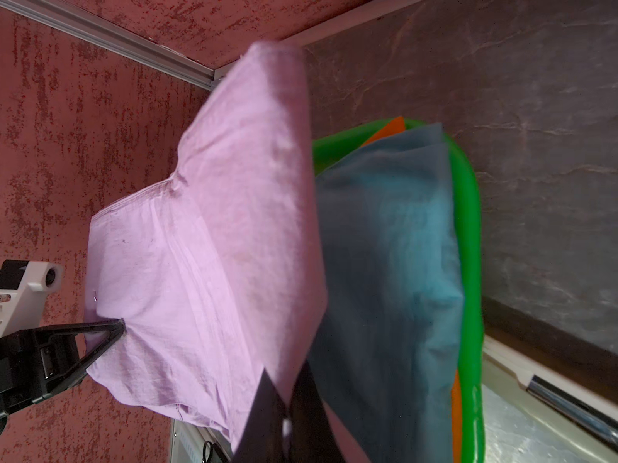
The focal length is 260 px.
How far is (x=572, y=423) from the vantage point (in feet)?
0.645

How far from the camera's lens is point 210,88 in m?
0.598

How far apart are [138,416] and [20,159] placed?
1.986 ft

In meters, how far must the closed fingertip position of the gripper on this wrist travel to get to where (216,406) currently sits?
0.165

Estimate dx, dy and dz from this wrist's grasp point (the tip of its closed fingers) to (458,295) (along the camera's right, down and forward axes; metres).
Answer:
(0.093, -0.015, 0.064)

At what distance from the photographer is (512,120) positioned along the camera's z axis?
9.33 inches

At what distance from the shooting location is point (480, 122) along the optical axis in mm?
251

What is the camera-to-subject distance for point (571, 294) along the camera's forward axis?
216 millimetres

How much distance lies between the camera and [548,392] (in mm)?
203

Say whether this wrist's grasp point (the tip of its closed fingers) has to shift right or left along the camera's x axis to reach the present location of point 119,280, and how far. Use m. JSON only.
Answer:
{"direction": "left", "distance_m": 0.211}

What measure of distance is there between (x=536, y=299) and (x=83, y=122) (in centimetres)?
69.9

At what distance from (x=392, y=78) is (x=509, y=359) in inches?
10.91

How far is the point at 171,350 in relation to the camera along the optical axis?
256 millimetres

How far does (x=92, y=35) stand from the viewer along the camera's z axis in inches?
16.82

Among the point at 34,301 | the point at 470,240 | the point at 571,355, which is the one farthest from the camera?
the point at 34,301

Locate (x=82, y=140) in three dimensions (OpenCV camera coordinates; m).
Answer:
(-0.437, -0.164, 0.459)

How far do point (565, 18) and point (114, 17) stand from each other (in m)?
0.598

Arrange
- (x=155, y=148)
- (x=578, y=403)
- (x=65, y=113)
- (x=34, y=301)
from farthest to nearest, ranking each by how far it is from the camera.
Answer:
(x=155, y=148) → (x=65, y=113) → (x=34, y=301) → (x=578, y=403)

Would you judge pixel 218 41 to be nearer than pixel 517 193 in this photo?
No

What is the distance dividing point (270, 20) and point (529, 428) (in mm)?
524

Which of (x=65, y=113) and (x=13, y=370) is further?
(x=65, y=113)

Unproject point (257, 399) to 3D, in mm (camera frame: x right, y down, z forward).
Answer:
(-15, 44, 73)

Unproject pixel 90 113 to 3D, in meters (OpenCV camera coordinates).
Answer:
(-0.423, -0.213, 0.461)

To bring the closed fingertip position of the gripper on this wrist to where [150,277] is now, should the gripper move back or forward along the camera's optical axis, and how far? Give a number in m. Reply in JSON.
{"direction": "forward", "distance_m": 0.155}

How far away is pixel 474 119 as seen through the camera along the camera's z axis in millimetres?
255

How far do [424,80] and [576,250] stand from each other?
0.192m
